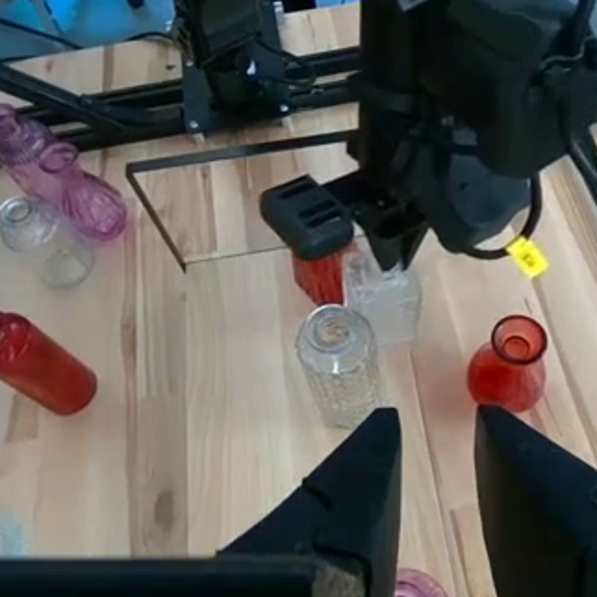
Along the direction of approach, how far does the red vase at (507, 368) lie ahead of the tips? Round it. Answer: 0.34 m
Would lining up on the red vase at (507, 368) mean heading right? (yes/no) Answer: yes
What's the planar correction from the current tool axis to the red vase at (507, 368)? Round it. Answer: right 0.09 m and down 0.14 m
